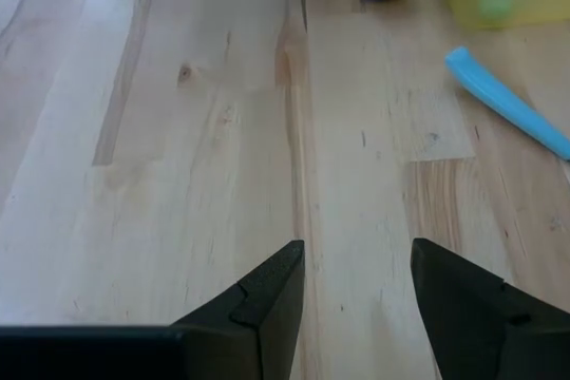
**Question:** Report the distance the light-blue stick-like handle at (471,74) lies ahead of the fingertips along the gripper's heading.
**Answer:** 111 millimetres.

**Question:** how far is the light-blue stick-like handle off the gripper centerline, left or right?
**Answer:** Right by 72 millimetres.

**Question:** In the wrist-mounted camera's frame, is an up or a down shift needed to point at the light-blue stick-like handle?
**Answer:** Up.

